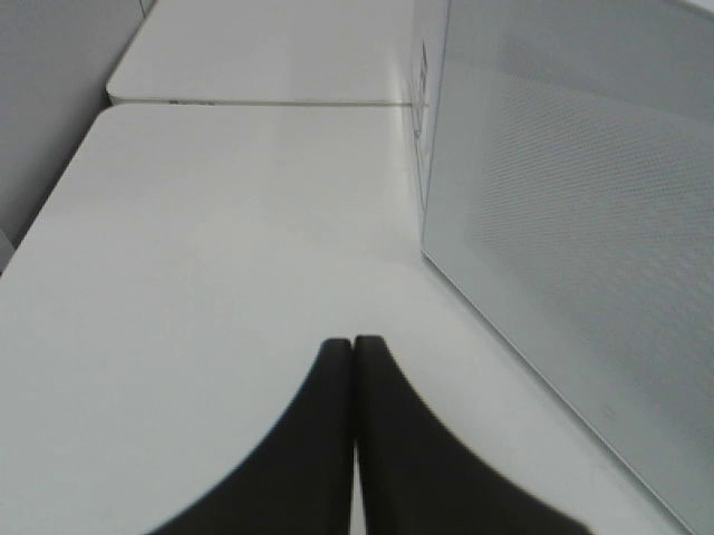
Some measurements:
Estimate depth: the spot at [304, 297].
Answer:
Approximately 42.4 cm.
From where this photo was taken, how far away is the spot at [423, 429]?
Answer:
Approximately 8.2 cm.
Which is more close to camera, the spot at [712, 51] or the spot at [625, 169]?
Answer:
The spot at [712, 51].
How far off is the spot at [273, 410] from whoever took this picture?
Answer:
Approximately 35.7 cm.
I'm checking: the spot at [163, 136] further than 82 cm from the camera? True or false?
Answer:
False.
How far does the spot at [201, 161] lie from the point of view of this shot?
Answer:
Approximately 55.5 cm.
